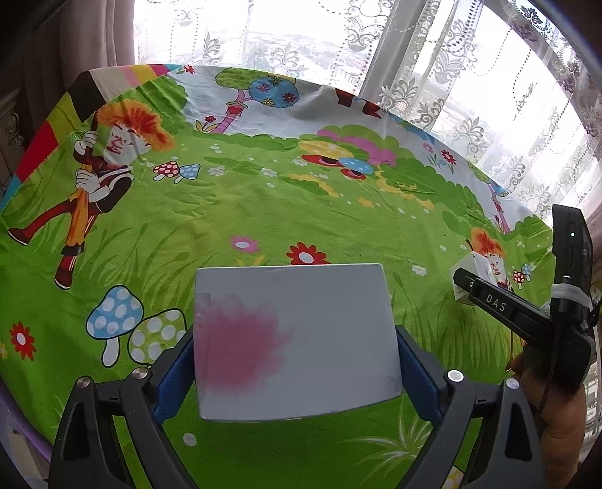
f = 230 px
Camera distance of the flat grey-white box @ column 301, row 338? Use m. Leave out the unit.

0.09

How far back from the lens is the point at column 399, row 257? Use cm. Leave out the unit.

23

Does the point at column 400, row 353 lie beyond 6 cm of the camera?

yep

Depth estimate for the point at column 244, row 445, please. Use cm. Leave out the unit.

11

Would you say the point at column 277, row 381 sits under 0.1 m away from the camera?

yep

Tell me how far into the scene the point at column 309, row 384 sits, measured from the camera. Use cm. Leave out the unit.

8

